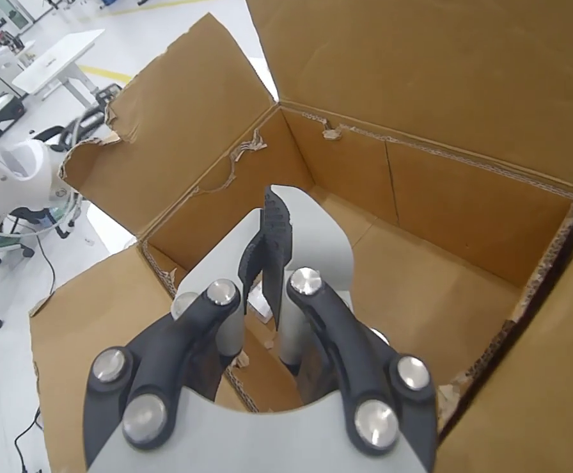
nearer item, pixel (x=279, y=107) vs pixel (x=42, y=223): pixel (x=279, y=107)
